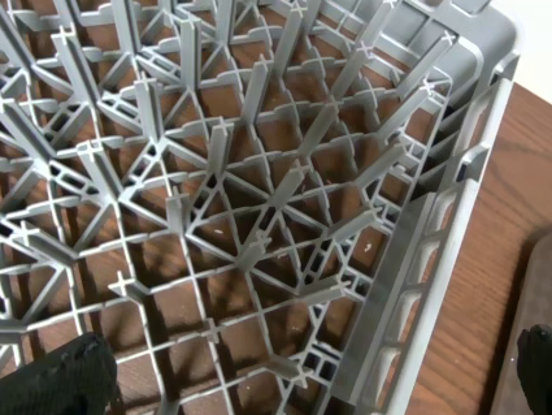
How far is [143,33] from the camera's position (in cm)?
35.0

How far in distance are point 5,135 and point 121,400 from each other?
0.648 feet

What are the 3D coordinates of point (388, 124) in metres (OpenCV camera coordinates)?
(0.096, -0.071, 0.352)

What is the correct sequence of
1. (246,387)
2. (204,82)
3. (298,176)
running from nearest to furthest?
(298,176) < (246,387) < (204,82)

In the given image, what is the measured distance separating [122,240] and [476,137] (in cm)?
26.9

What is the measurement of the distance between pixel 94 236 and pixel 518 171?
1.274 feet

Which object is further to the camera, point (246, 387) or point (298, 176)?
point (246, 387)

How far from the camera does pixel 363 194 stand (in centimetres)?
34.8

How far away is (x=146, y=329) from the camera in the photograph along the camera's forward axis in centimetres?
29.5

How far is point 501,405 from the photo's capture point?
332 mm

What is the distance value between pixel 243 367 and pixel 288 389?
0.117 feet

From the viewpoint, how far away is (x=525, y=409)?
1.101 feet

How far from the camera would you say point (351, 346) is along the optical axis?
0.30 metres

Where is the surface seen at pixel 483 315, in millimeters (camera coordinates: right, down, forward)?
(182, 94, 354)

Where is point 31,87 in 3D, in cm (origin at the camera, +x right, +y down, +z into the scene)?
(-17.7, -8.7, 32.0)

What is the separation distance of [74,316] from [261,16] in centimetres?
28.1

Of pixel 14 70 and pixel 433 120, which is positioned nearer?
pixel 14 70

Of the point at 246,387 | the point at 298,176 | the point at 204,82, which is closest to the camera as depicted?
the point at 298,176

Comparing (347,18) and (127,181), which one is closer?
(127,181)

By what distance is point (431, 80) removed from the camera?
39.6 centimetres

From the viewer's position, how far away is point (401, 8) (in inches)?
14.58

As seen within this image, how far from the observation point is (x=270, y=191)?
33.4 cm

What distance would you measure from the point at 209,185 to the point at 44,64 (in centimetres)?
14.9
